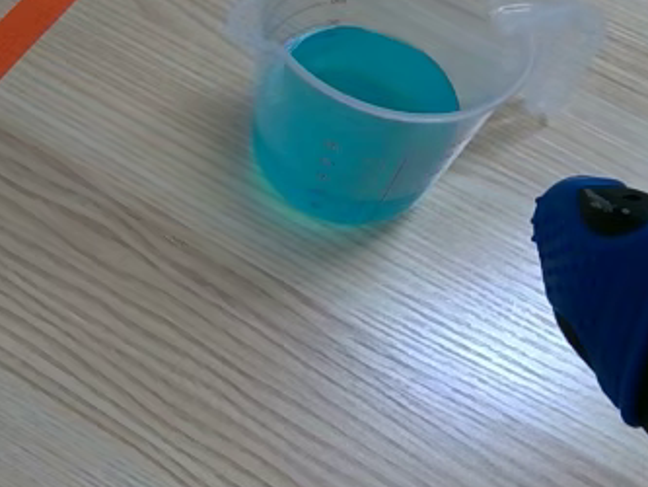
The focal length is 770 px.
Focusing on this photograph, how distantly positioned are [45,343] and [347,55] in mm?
159

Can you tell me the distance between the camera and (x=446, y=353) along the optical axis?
0.971 feet

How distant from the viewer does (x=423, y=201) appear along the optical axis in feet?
1.046

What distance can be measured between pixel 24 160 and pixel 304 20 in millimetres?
125

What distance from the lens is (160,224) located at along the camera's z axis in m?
0.298

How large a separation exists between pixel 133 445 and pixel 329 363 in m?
0.076

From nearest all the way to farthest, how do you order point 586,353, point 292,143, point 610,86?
1. point 586,353
2. point 292,143
3. point 610,86

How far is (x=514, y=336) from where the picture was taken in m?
0.303

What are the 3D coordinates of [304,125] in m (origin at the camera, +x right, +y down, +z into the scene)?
(-0.006, -0.038, 0.246)

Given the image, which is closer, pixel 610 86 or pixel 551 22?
pixel 551 22

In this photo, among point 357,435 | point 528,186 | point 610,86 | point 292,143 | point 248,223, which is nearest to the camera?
point 292,143

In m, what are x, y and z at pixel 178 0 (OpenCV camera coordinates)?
(-0.067, -0.111, 0.341)

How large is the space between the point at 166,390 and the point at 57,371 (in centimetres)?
3.9

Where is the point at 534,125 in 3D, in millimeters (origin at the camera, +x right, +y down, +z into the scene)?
(94, -53, 342)

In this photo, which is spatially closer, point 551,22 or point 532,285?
point 551,22

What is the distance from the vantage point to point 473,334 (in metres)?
0.301

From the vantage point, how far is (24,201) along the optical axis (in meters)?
0.293

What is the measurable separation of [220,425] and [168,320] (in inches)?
1.69

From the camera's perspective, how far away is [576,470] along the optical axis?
28.9cm

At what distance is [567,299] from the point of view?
0.350ft

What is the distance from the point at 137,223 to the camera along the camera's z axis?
11.68 inches

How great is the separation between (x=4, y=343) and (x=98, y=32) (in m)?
0.142

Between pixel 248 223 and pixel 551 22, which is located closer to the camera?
pixel 551 22
